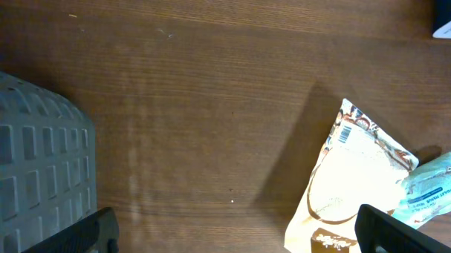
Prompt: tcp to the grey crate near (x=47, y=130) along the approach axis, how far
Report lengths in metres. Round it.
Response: approx. 0.12 m

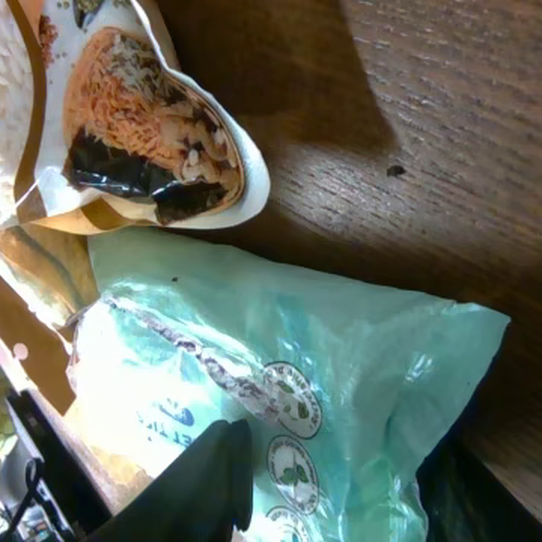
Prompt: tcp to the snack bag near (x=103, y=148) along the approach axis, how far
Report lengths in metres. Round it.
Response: approx. 0.02 m

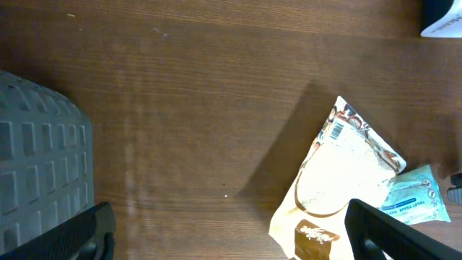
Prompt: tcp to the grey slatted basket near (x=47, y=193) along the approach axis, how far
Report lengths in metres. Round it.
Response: approx. 0.10 m

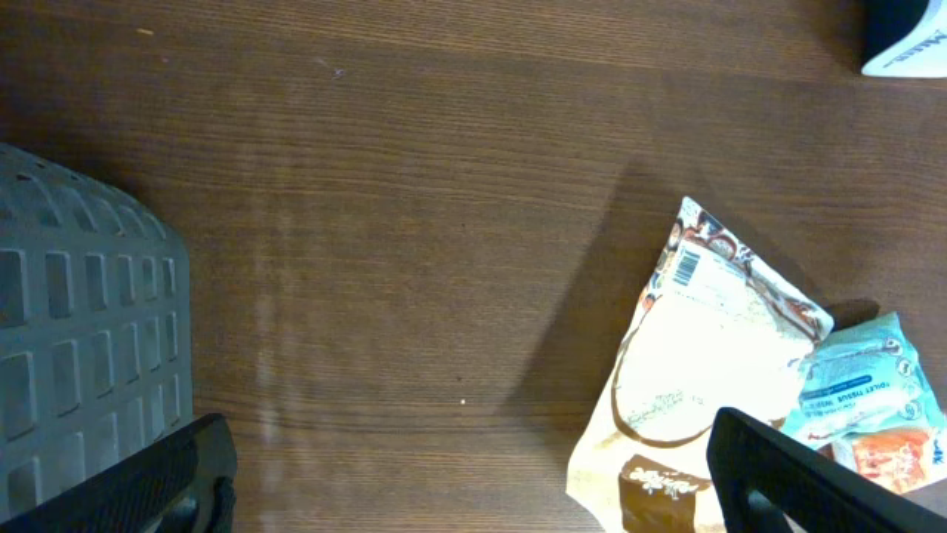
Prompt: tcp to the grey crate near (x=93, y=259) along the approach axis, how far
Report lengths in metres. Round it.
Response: approx. 0.12 m

